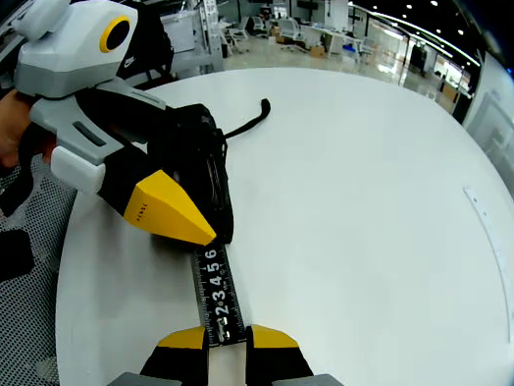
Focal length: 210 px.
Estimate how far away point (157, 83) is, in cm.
87.5
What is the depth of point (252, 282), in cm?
14.3
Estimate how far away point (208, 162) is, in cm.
12.9
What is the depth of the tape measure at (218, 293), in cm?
12.7
